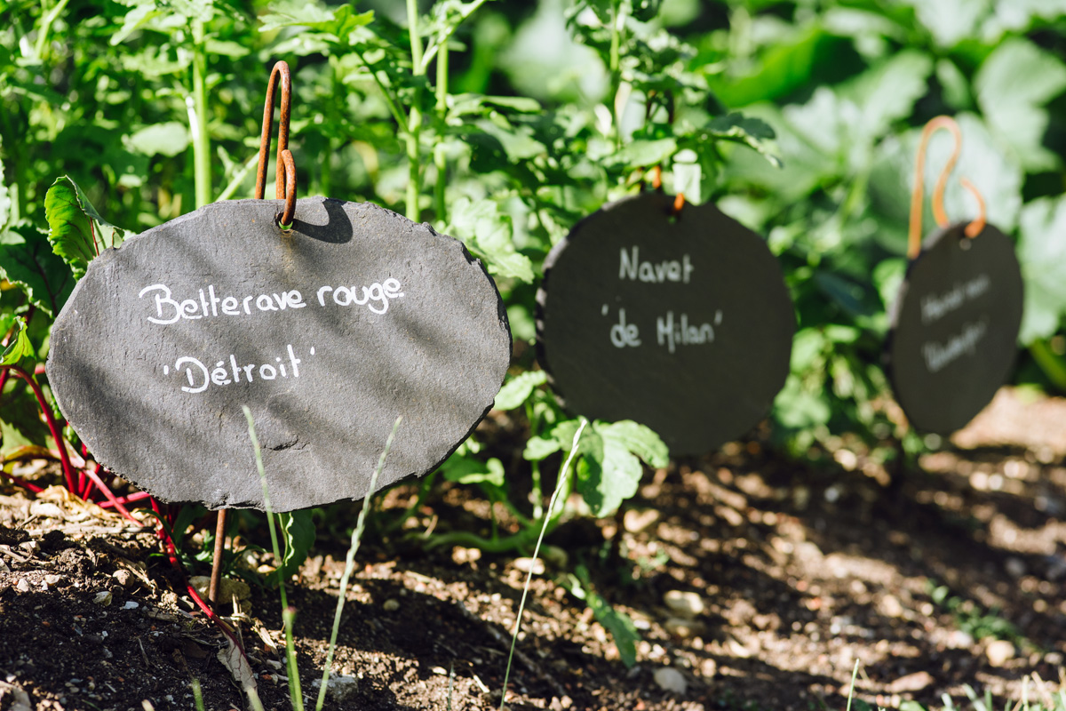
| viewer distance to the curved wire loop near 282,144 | 15 inches. |
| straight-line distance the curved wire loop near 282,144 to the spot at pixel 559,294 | 5 inches. |
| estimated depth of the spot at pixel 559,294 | 18 inches. |
